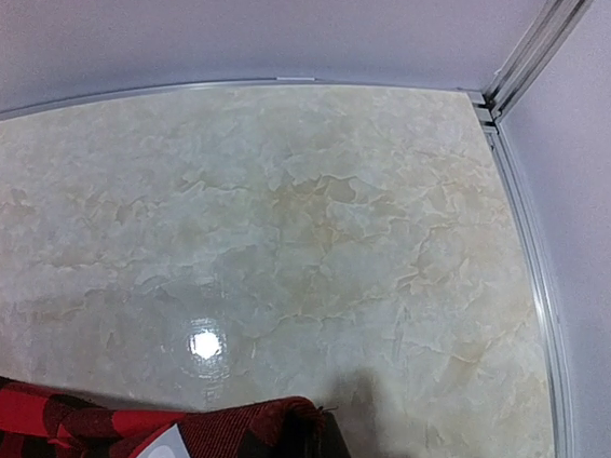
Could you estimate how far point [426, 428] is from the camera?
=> Approximately 10.3 in.
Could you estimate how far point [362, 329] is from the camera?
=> Approximately 11.4 in.
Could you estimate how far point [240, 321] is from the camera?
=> Approximately 11.1 in.
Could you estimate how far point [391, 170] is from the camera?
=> Approximately 13.8 in.
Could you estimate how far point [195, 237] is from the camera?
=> Approximately 12.0 in.
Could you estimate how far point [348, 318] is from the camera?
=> Approximately 11.5 in.
